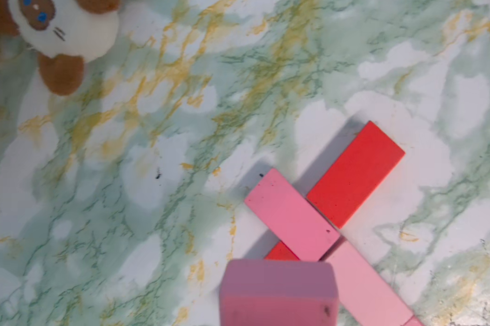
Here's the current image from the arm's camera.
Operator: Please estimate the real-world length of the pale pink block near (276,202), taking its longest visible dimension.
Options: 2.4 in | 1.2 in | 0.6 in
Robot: 2.4 in
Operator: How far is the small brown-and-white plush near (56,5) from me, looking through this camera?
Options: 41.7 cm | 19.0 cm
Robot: 19.0 cm
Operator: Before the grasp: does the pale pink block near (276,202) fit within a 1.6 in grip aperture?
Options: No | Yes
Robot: Yes
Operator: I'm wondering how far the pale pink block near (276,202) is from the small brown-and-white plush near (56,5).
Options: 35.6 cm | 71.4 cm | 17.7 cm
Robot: 17.7 cm
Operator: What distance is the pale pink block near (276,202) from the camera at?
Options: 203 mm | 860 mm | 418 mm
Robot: 203 mm
